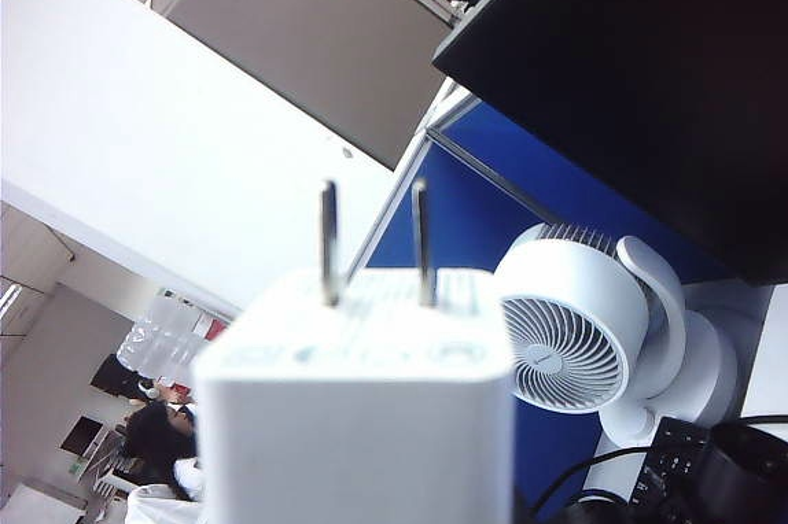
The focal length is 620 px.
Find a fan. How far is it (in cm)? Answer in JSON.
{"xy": [608, 343], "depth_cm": 67.8}
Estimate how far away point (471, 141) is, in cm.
85.7
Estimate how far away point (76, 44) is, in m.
1.722
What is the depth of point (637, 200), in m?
0.524
